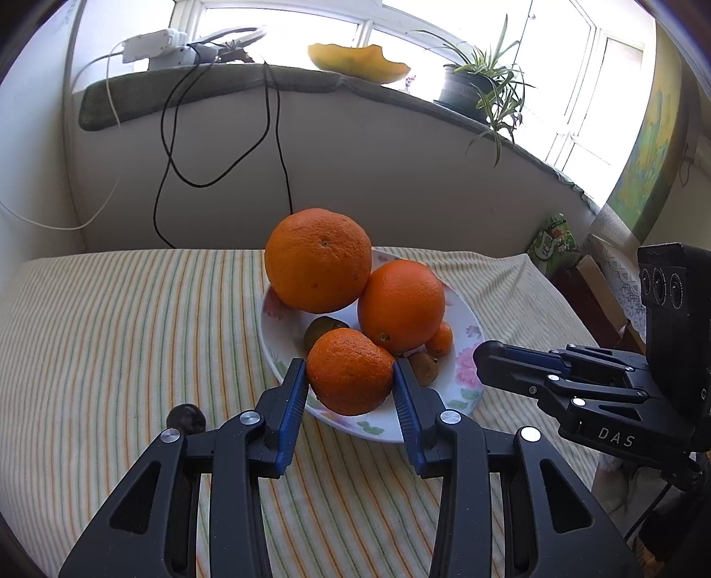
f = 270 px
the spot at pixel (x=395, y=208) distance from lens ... 20.0 in
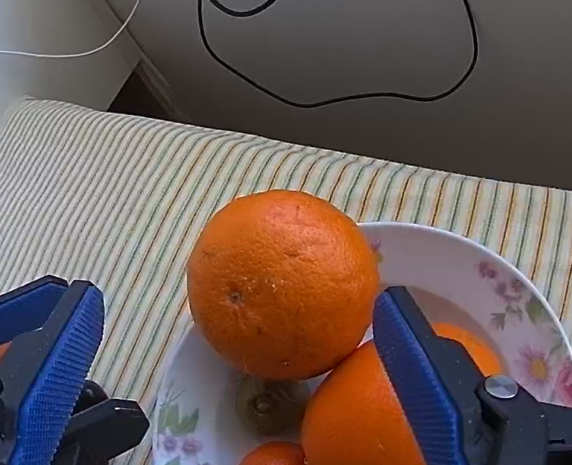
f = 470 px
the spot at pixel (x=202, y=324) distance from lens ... 6.2 in
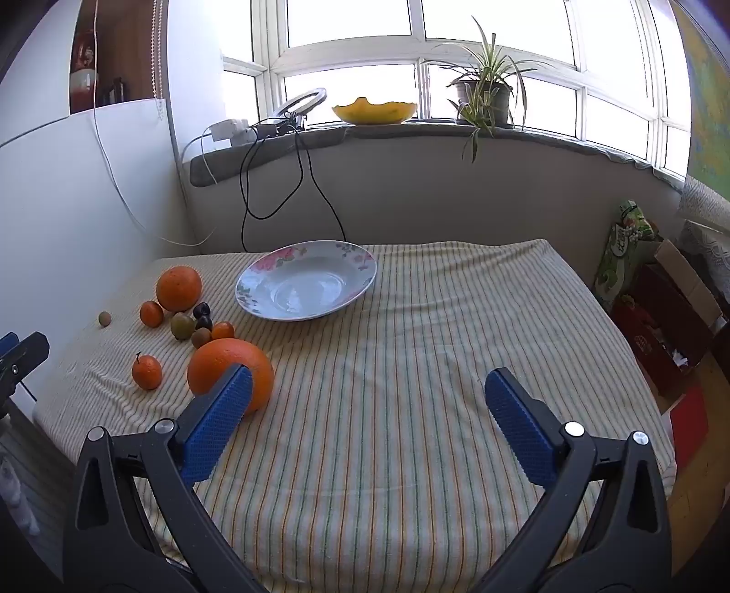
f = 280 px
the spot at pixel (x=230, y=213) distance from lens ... 24.4 in
